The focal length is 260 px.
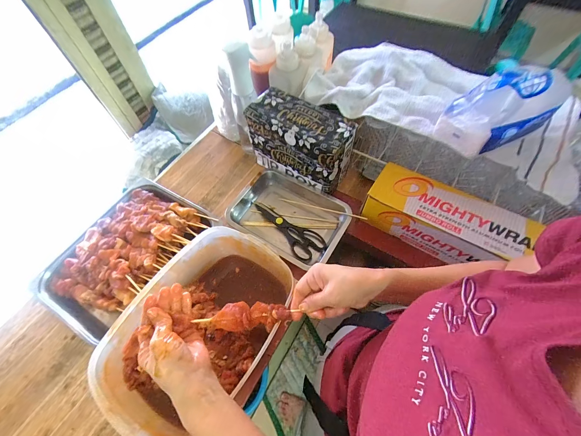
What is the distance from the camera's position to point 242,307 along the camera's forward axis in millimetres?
376

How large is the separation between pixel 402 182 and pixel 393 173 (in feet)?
0.097

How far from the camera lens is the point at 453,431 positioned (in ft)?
0.583

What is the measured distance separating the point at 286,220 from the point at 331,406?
37.4cm

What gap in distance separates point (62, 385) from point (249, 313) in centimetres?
40.0

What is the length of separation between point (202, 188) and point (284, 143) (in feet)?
0.848

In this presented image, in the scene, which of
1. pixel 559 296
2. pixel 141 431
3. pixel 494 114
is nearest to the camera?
pixel 559 296

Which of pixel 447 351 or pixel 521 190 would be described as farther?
pixel 521 190

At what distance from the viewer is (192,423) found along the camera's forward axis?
28.2cm

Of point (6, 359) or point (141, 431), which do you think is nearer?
point (141, 431)

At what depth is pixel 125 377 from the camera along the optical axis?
0.413 m

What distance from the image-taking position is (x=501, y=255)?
471mm

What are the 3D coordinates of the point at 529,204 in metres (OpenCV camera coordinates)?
(0.468, -0.026, 0.511)

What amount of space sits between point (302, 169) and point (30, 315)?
2.126ft

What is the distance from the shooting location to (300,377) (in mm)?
1130

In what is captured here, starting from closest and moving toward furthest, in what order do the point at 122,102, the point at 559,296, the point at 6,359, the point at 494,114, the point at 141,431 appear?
the point at 559,296
the point at 141,431
the point at 494,114
the point at 6,359
the point at 122,102

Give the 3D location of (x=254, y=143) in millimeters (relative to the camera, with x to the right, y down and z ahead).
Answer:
(-91, -186, 654)

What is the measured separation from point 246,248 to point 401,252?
1.138 ft

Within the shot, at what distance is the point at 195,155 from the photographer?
736mm

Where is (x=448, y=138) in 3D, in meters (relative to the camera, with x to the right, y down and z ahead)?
(0.299, -0.150, 0.494)

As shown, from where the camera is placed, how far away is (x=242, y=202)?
658 mm

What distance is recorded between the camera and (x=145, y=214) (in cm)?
57.2

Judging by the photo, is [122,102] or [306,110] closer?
[306,110]
